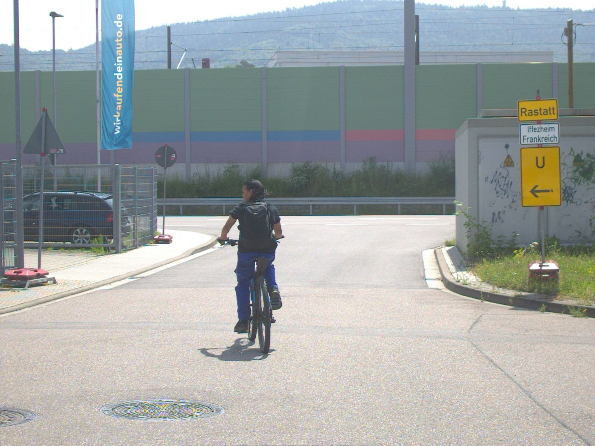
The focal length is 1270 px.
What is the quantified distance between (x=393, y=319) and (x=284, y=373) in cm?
514

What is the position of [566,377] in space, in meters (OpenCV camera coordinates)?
(2.28, 1.30, 10.82)

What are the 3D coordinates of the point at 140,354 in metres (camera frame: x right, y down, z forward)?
(-1.47, 1.21, 11.83)

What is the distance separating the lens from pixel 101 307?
57.0 ft

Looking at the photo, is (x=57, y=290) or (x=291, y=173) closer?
(x=57, y=290)

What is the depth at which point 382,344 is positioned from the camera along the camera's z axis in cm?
1295

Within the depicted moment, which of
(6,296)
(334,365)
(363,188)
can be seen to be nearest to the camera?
(334,365)

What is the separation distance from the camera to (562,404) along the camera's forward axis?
9435mm

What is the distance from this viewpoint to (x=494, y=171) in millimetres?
25491

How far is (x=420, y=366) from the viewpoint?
11.3 m

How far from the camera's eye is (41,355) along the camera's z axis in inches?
460

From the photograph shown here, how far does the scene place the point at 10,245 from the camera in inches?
848

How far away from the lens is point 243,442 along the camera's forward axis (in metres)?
7.62

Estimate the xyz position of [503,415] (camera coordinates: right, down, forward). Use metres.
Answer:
(1.43, 1.34, 8.91)

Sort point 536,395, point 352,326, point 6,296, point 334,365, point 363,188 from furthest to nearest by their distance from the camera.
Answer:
1. point 363,188
2. point 6,296
3. point 352,326
4. point 334,365
5. point 536,395

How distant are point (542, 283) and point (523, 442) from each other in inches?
432

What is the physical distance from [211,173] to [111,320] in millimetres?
46294

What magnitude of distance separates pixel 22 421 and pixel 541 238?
18.4 metres

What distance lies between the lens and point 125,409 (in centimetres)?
878

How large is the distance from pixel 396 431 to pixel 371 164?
5274 centimetres

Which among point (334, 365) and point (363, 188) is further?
point (363, 188)

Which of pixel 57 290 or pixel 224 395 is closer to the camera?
pixel 224 395

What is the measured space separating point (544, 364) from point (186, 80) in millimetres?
51249
